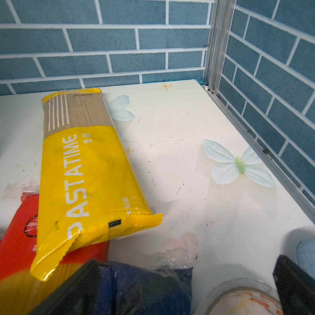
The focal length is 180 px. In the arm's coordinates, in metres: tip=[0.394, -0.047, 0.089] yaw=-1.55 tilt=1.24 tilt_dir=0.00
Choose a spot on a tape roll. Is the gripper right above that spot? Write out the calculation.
Tape roll: at (242, 300)
Going straight down, the gripper lands at: (177, 285)
Offset right in the picture ≈ 0.054 m
Offset up in the picture ≈ -0.004 m
Picture right, in the arm's axes = (cos(yaw), sin(yaw)) = (cos(-1.55), sin(-1.55)) = (0.021, -1.000)
Picture up, in the arm's axes = (-sin(yaw), cos(yaw)) = (1.000, 0.021)
Move = offset right · picture right + offset up · picture up = 0.054 · (0.021, -1.000) + (-0.004) · (1.000, 0.021) = (-0.003, -0.054) m
Goal = tip + move = (0.394, -0.047) + (-0.003, -0.054) = (0.391, -0.101) m
Distance to move = √((-0.003)² + (-0.054)²) = 0.054 m
Lined up (within 0.02 m)? 0.054 ≥ 0.02, so no
